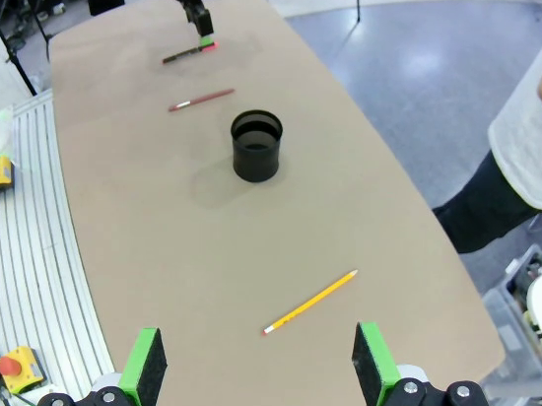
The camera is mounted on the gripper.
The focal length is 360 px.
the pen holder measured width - 7.2 centimetres
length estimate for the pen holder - 12.1 centimetres
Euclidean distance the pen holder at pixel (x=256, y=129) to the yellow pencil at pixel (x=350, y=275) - 28.9 centimetres
